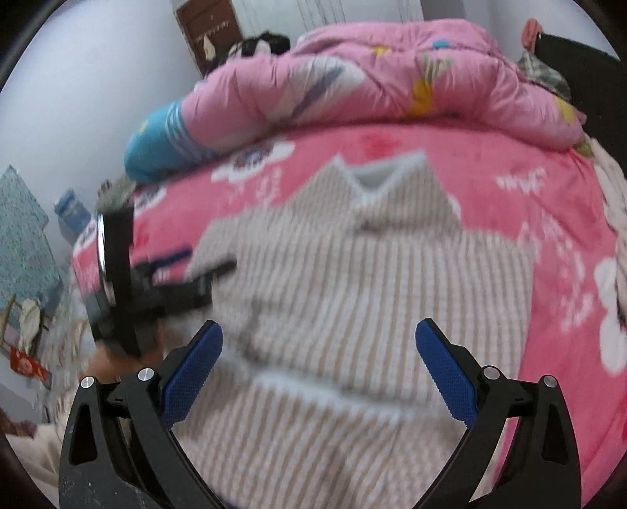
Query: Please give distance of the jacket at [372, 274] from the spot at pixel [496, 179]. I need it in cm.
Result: Around 31.3 cm.
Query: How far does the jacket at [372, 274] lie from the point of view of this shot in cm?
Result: Around 24.7 cm.
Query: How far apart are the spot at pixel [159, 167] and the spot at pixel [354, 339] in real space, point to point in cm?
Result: Around 87.6 cm.
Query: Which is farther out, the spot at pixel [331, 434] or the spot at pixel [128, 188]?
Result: The spot at pixel [128, 188].
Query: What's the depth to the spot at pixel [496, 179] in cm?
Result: Around 32.9 cm.
